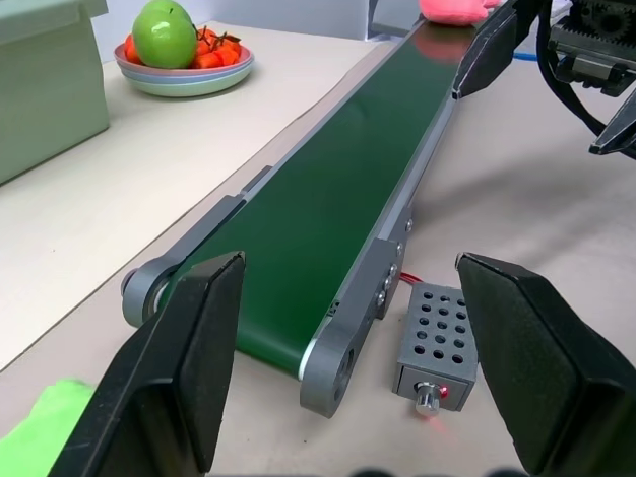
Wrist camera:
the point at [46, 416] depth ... 163 mm.
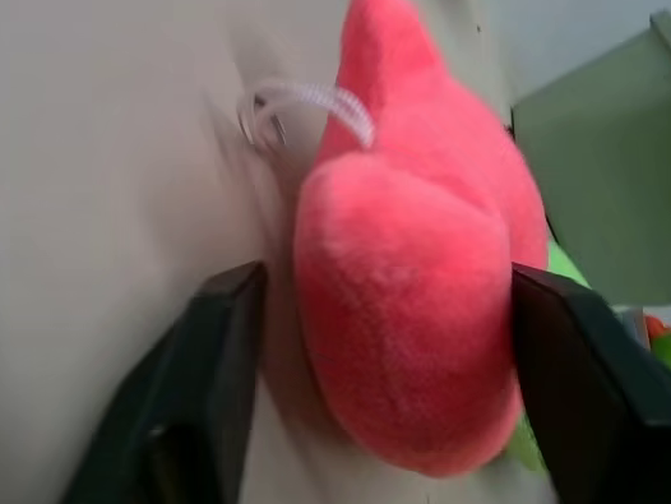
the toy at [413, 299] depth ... 82 mm.
